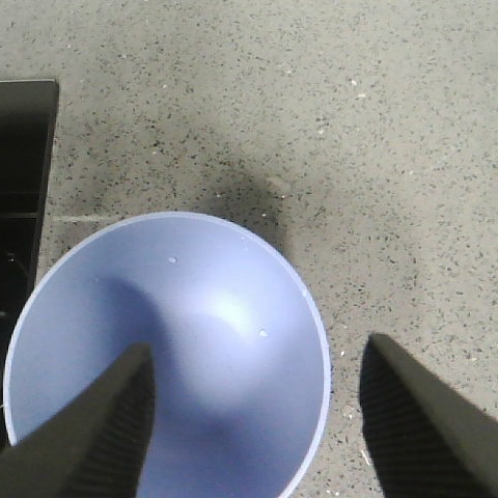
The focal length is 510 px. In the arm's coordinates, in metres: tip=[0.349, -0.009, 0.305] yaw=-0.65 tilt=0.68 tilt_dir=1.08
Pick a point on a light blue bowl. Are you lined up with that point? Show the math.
Light blue bowl: pixel (188, 284)
Where the gripper would land if lowered straight down: (296, 388)
Offset right in the image ~ -0.064 m
Offset up in the image ~ 0.061 m
Image right, in the arm's axes = (cos(yaw), sin(yaw)) = (cos(-0.65), sin(-0.65)) = (0.796, -0.605)
Image up, in the arm's axes = (-sin(yaw), cos(yaw)) = (0.605, 0.796)
Move = offset right * image right + offset up * image up = -0.064 * (0.796, -0.605) + 0.061 * (0.605, 0.796) = (-0.014, 0.087) m
New position = tip + move = (0.349, -0.009) + (-0.014, 0.087) = (0.335, 0.078) m
Length of the move = sqrt((-0.014)**2 + 0.087**2) = 0.088 m
Lined up (within 0.02 m)? 0.088 >= 0.02, so no
